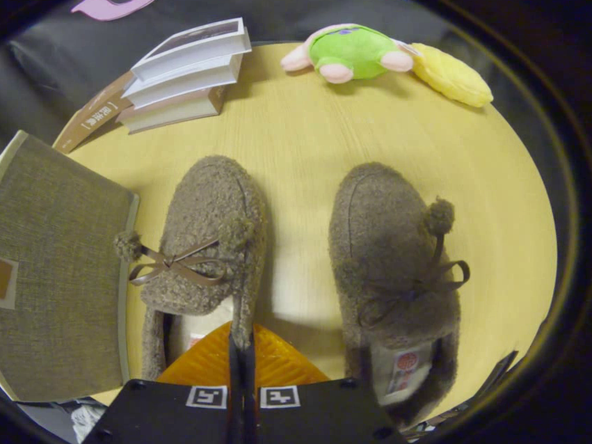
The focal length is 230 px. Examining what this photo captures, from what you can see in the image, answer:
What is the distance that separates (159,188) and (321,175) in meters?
0.184

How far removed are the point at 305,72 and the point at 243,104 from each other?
14.0 centimetres

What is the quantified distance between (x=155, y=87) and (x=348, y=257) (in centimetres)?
33.2

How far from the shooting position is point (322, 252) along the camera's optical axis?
19.1cm

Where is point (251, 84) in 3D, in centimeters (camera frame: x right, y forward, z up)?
(-5.6, 30.1, 25.7)

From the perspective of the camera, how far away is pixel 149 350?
110 mm

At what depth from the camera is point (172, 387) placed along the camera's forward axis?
5.2 cm

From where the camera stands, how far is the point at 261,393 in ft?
0.192

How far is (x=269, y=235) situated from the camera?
19.9 centimetres

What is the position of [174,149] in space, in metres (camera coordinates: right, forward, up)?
(-0.154, 0.255, 0.114)

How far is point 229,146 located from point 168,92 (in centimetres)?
14.4

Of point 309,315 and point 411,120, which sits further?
point 411,120

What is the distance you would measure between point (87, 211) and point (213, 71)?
0.240 meters

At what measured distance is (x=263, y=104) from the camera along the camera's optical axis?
275 millimetres

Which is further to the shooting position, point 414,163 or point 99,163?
point 99,163

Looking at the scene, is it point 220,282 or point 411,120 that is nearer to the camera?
point 220,282

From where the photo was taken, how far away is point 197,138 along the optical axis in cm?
25.8

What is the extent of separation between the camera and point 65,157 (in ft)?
0.377

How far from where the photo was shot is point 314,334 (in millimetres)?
163

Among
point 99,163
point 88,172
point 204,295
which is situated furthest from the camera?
point 99,163

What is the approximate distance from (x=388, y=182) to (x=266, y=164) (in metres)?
0.133

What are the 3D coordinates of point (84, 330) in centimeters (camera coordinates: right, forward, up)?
(-18.5, 11.4, -11.2)

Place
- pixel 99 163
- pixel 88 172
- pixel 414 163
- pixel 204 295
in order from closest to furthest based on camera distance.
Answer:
pixel 204 295 < pixel 88 172 < pixel 414 163 < pixel 99 163
